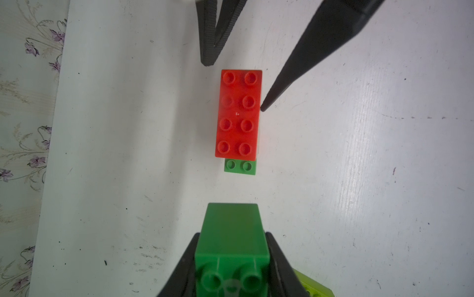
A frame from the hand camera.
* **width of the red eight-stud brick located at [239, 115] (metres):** 0.030
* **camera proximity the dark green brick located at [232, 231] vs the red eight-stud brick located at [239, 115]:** dark green brick
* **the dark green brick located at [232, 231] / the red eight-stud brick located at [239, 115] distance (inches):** 2.8
